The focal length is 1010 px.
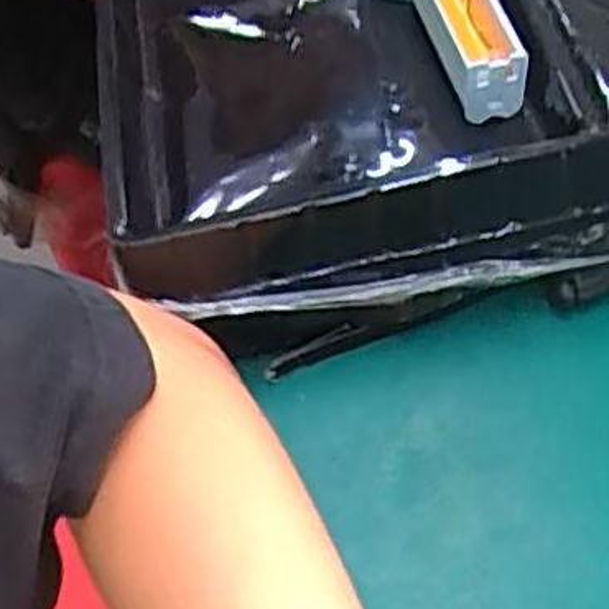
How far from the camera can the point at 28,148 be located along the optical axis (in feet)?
3.290

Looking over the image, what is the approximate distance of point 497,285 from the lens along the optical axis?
0.409m

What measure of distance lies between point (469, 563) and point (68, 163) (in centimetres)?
72.7

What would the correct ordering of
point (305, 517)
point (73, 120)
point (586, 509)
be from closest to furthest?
1. point (305, 517)
2. point (586, 509)
3. point (73, 120)

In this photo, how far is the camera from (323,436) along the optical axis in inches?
15.58

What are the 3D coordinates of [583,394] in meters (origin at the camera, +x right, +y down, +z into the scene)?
(0.111, 0.035, 0.394)

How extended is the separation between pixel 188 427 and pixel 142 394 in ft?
0.058

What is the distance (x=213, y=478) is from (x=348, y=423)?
0.310 feet

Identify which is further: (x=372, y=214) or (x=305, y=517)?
(x=372, y=214)

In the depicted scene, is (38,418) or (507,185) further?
(507,185)

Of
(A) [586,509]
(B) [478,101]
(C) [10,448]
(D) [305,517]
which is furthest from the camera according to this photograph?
(B) [478,101]

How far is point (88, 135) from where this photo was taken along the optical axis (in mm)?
919

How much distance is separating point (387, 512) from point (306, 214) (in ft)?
0.373

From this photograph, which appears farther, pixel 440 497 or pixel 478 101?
pixel 478 101

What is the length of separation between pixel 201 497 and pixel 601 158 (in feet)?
0.640

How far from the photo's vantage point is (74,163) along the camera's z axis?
98.1 centimetres

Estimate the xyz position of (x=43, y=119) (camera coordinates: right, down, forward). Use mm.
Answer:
(-228, -161, 957)

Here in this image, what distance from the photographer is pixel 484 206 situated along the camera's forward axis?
38.1 cm

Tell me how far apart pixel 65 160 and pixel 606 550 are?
75.1 centimetres

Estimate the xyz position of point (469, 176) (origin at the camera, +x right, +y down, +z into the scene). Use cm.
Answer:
(6.1, -4.6, 37.3)

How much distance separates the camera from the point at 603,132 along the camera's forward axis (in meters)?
0.377

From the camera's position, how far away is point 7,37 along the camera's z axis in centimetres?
90.7

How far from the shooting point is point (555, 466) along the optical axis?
376 millimetres
